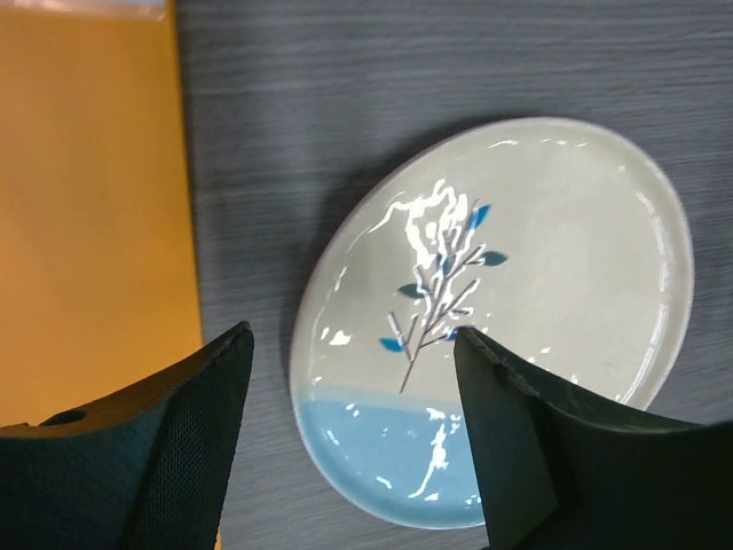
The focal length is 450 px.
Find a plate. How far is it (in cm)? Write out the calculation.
Location: (535, 232)
Edges: (305, 442), (669, 183)
Span in pixels = √((669 - 305)² + (442 - 183)²) = 447 px
True span ≈ 20.3 cm
Distance = focal length · true span / span in pixels = 450 · 20.3 / 447 = 20.4 cm
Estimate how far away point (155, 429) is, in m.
0.076
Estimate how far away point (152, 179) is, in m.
0.151
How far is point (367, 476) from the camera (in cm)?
21.5
